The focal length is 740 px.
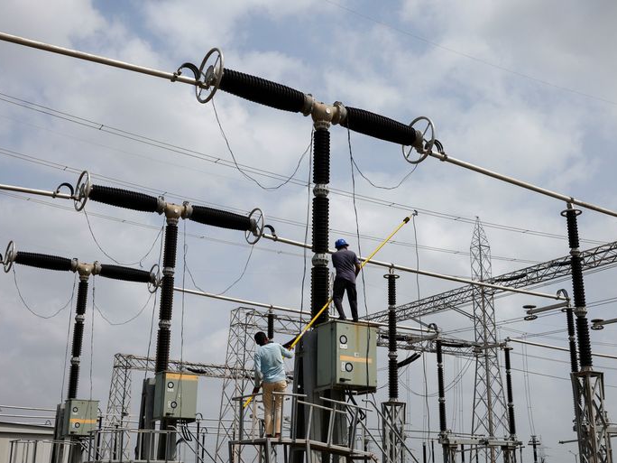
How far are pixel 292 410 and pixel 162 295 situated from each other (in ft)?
34.3

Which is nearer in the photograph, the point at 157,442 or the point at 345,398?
the point at 345,398

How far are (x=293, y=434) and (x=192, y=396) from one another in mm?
9787

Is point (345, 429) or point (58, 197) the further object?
point (58, 197)

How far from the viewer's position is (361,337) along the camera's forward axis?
38.6ft

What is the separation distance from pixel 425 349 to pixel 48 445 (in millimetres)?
27528

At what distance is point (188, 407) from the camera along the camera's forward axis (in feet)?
66.3

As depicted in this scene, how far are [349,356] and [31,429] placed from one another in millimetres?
25882

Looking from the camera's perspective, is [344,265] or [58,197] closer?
[344,265]

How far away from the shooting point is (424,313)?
47.6 meters

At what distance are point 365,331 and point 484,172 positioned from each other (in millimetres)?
7397

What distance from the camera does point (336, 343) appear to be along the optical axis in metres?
11.5

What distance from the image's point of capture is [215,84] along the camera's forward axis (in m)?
12.9

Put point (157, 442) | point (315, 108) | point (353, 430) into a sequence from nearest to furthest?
1. point (353, 430)
2. point (315, 108)
3. point (157, 442)

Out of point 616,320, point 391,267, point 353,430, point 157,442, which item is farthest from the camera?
point 616,320

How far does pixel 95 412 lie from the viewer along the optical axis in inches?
1014

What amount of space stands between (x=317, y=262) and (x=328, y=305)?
0.76 m

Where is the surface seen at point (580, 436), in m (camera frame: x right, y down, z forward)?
(8.26, 6.22, 22.22)

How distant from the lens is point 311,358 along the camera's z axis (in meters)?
11.9

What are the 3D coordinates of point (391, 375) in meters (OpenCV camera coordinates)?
(3.23, 5.54, 28.46)

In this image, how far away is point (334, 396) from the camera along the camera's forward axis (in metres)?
11.7

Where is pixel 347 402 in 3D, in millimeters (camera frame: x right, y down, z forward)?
(631, 2738, 11840)

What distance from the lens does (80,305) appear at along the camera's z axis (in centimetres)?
2638
